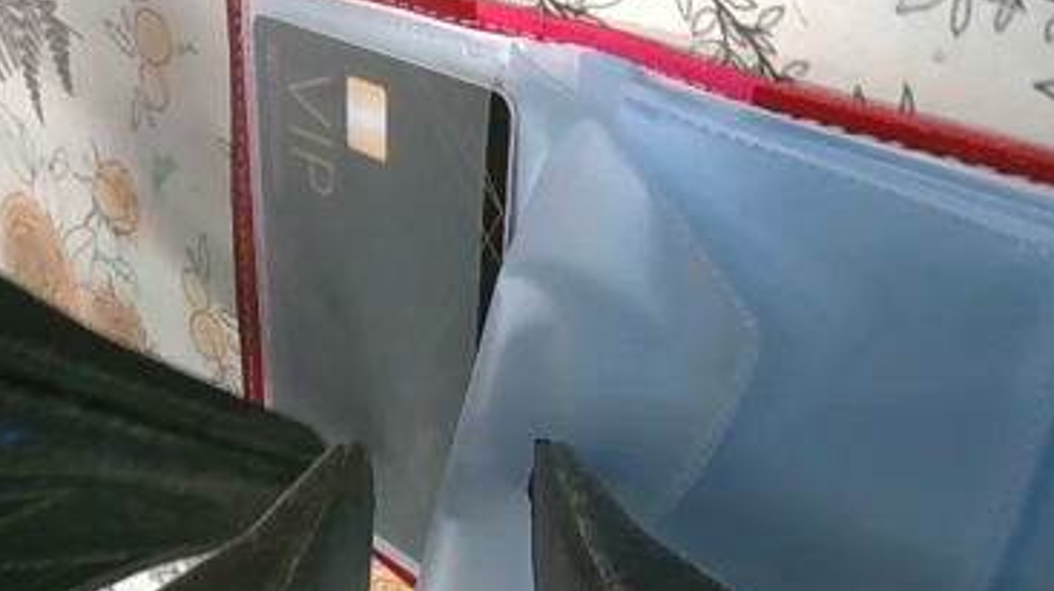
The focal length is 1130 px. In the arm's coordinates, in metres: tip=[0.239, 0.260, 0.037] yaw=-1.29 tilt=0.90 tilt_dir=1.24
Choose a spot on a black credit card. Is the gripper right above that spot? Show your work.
Black credit card: at (380, 150)
Going straight down, the gripper lands at: (493, 446)
Error right in the picture: about -0.035 m
Error up in the picture: about 0.033 m
Picture right, in the arm's axes = (cos(yaw), sin(yaw)) = (cos(-1.29), sin(-1.29)) = (0.277, -0.961)
Picture up, in the arm's axes = (-sin(yaw), cos(yaw)) = (0.961, 0.277)
Move = error right * picture right + error up * picture up = -0.035 * (0.277, -0.961) + 0.033 * (0.961, 0.277) = (0.022, 0.043) m
New position = tip + move = (0.239, 0.260) + (0.022, 0.043) = (0.261, 0.303) m
Distance to move = sqrt(0.022^2 + 0.043^2) = 0.048 m
Lined up (within 0.02 m)? 0.048 >= 0.02, so no
